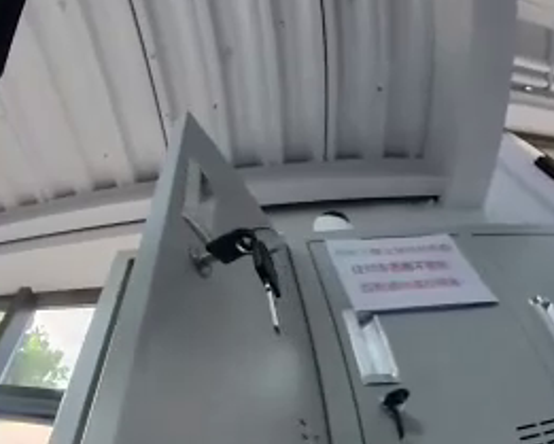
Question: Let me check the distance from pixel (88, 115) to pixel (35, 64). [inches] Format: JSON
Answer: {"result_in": 12.9}

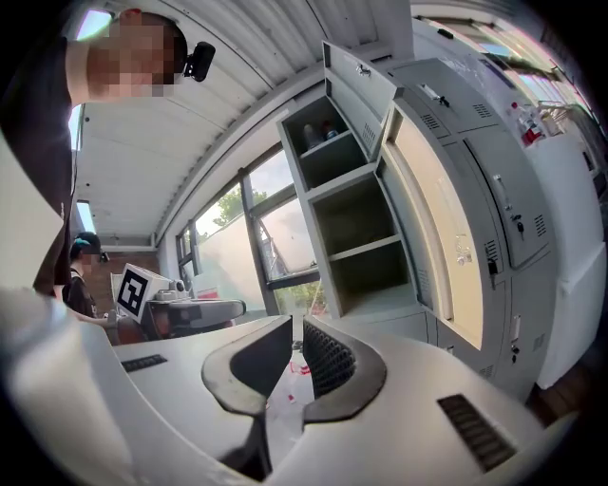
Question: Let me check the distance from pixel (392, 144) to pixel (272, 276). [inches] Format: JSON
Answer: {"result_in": 59.1}

